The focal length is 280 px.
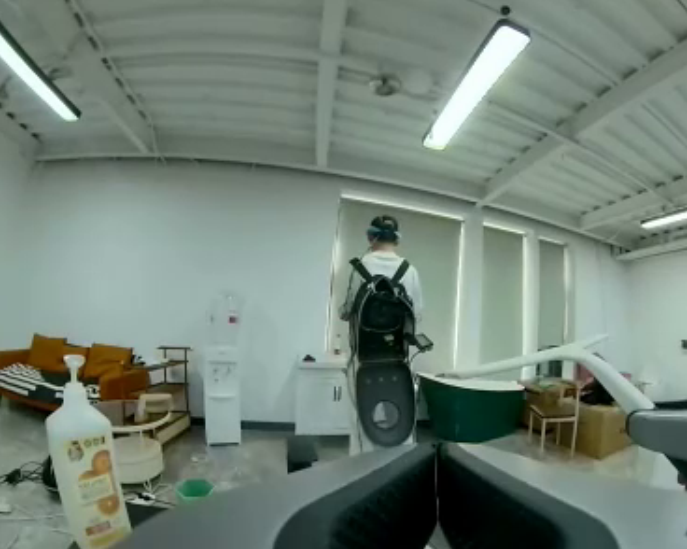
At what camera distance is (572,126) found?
1.74 m

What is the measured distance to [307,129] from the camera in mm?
2788

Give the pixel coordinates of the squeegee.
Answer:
[534, 359]

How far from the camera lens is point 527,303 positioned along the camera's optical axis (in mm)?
3319

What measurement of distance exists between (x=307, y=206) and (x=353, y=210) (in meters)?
0.53

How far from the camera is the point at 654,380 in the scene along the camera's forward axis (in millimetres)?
2556

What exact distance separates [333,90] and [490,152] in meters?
1.68

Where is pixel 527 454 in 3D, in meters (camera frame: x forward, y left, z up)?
(1.903, -1.595, -1.681)

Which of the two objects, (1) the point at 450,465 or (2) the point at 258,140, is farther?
(2) the point at 258,140

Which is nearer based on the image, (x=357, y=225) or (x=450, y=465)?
(x=450, y=465)

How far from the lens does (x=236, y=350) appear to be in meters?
2.53

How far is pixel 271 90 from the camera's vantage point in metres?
2.28

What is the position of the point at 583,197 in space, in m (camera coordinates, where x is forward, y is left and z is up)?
(2.830, -3.071, 1.150)

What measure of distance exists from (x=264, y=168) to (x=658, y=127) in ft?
12.94

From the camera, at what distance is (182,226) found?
9.931 ft

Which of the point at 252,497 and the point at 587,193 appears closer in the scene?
the point at 252,497

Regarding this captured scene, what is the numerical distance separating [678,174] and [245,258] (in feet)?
16.08

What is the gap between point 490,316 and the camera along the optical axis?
129.09 inches
